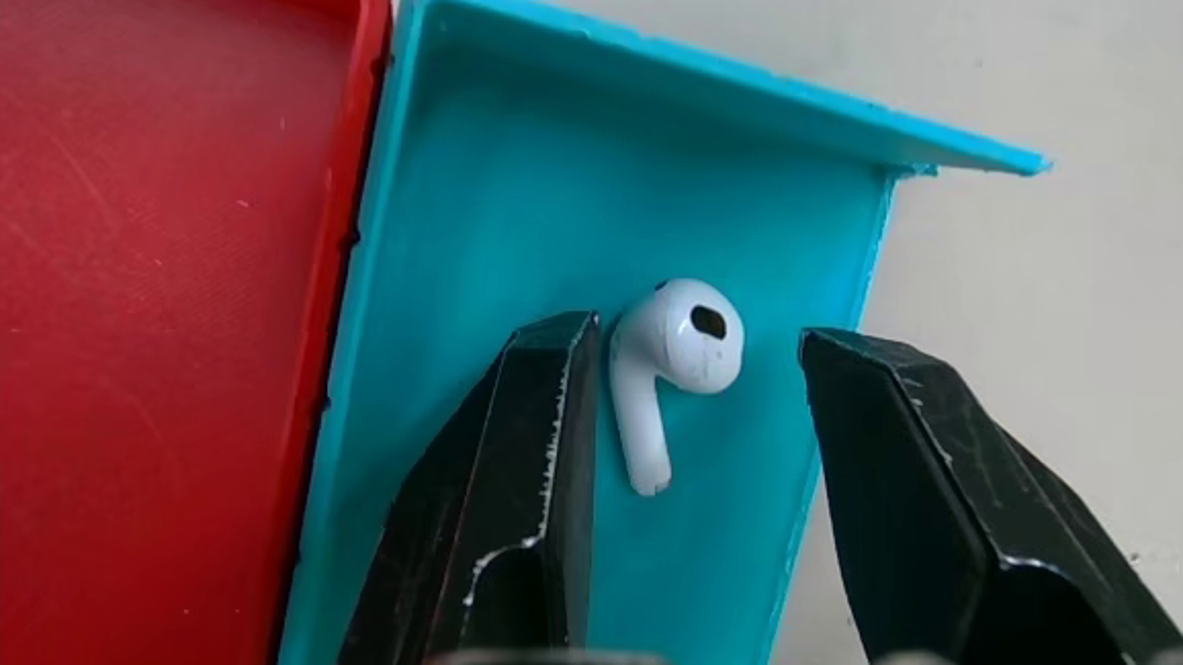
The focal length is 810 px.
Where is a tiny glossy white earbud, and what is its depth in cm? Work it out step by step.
Position in the image: (672, 359)
Edges: (620, 438), (715, 290)
Apparent span = √((715 − 620)² + (438 − 290)²) = 176 px
True span ≈ 2.4 cm
Depth = focal length × true span / apparent span = 810 × 2.4 / 176 = 11.0 cm
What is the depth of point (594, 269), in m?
0.105
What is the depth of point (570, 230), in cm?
10.3
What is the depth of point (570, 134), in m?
0.100
